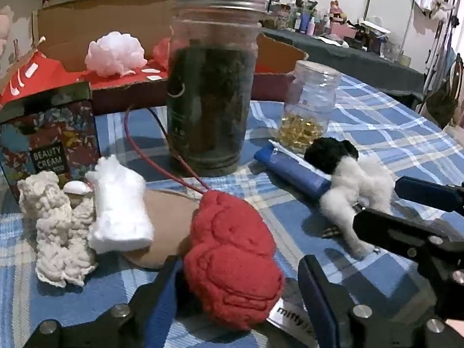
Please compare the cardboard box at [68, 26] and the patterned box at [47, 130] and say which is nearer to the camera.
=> The patterned box.
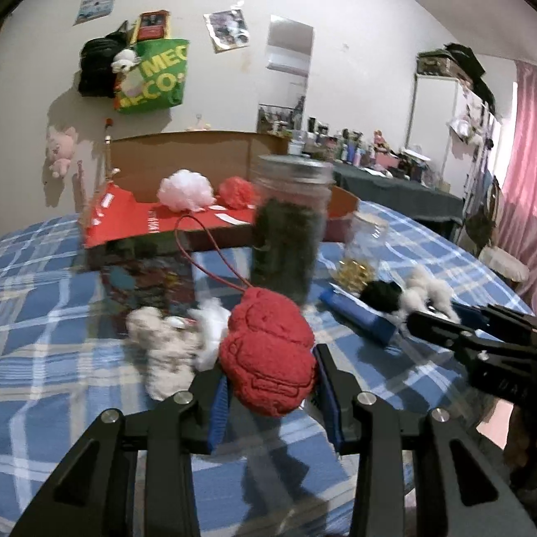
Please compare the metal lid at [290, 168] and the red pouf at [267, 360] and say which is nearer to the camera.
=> The red pouf.
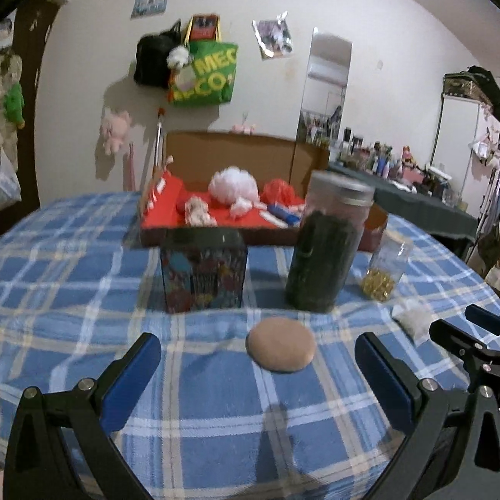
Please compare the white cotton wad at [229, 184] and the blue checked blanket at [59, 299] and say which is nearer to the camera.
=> The blue checked blanket.
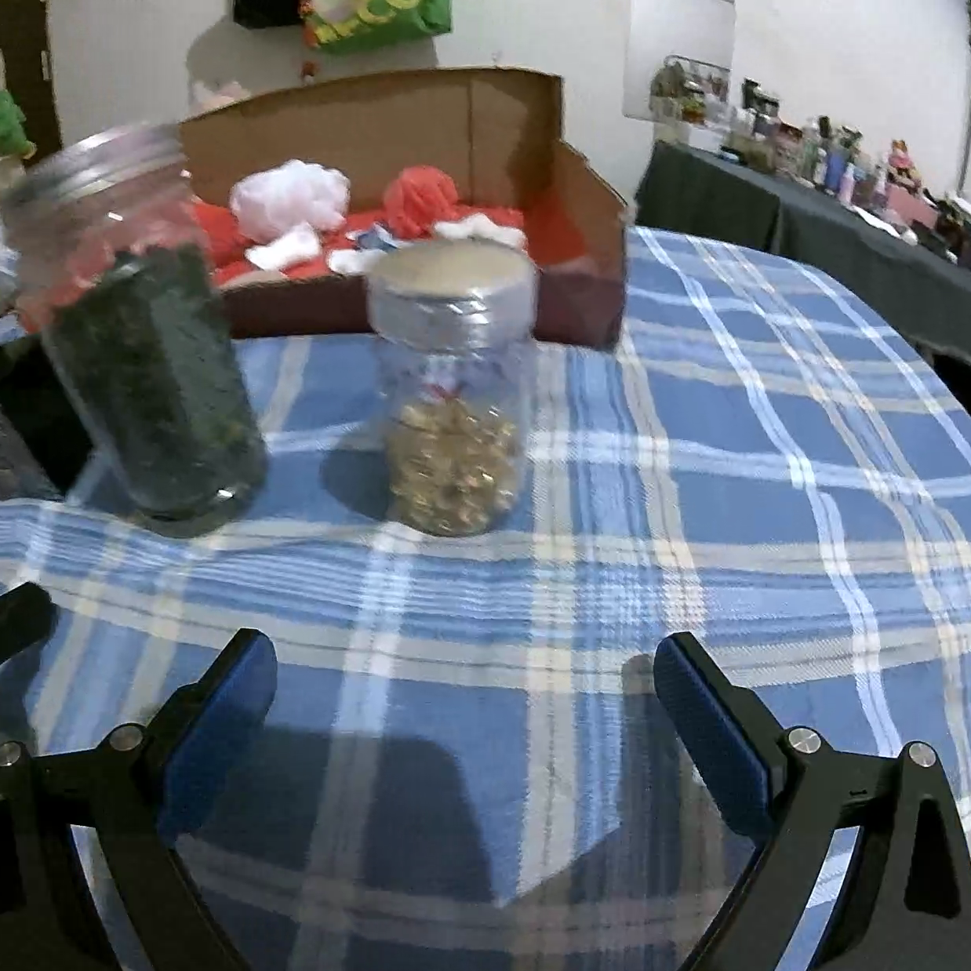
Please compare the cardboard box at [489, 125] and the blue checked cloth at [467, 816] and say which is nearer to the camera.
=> The blue checked cloth.
